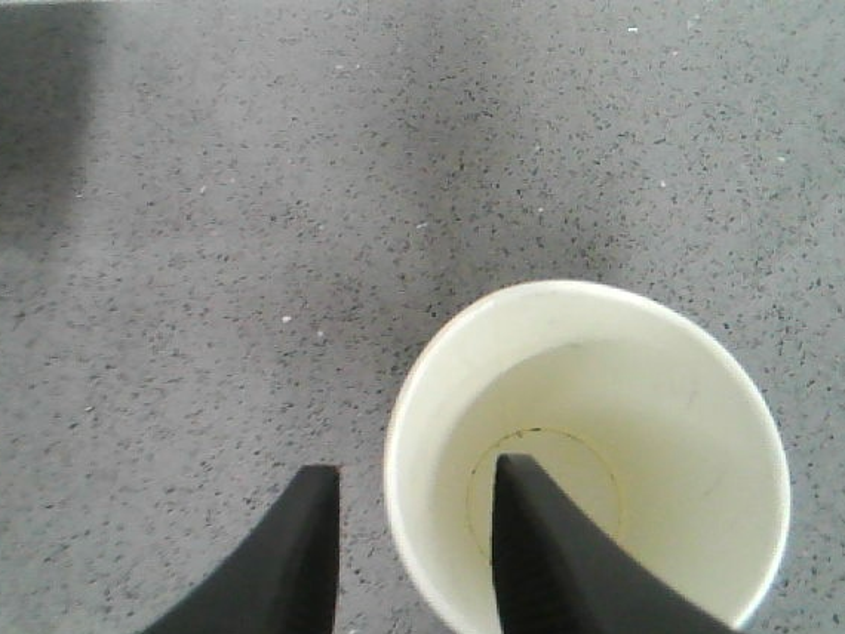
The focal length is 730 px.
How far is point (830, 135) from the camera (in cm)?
32.5
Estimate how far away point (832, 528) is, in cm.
27.3
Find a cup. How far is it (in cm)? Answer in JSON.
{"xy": [584, 376], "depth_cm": 21.3}
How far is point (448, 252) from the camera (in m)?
0.33
